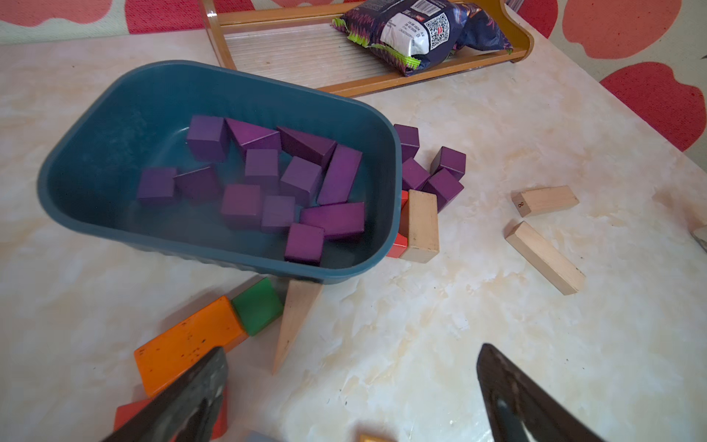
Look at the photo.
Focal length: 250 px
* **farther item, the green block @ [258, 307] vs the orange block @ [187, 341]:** the green block
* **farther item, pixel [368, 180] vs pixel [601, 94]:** pixel [601, 94]
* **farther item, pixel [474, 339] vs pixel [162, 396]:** pixel [474, 339]
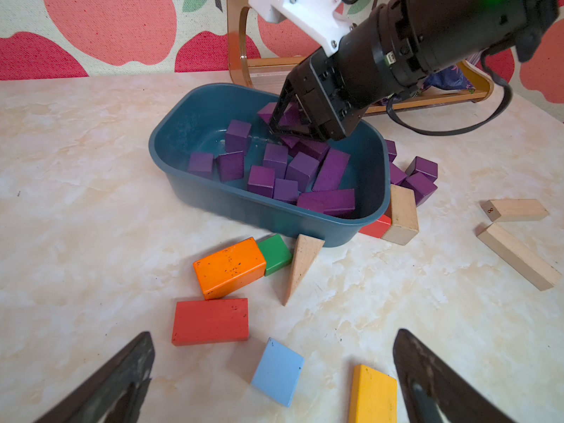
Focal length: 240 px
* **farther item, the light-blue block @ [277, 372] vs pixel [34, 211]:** pixel [34, 211]
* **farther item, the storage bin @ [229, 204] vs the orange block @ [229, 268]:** the storage bin
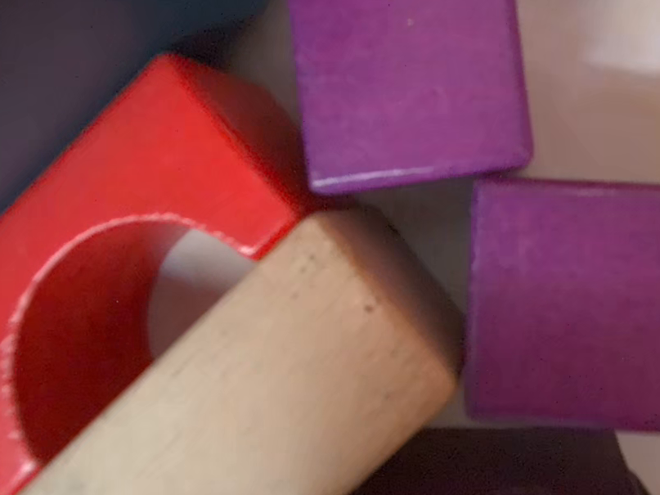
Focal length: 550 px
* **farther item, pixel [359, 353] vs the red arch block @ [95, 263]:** the red arch block @ [95, 263]
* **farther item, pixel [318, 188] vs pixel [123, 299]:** pixel [123, 299]
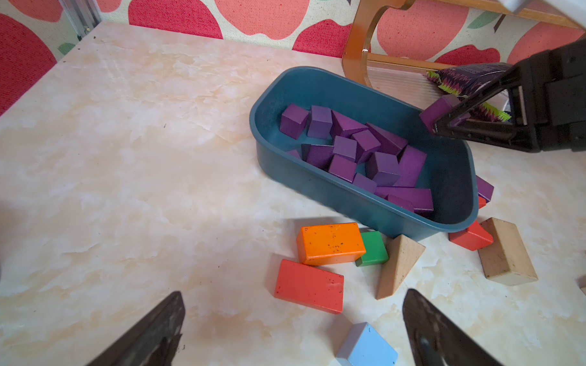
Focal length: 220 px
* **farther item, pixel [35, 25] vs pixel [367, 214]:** pixel [35, 25]
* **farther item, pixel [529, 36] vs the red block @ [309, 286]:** pixel [529, 36]
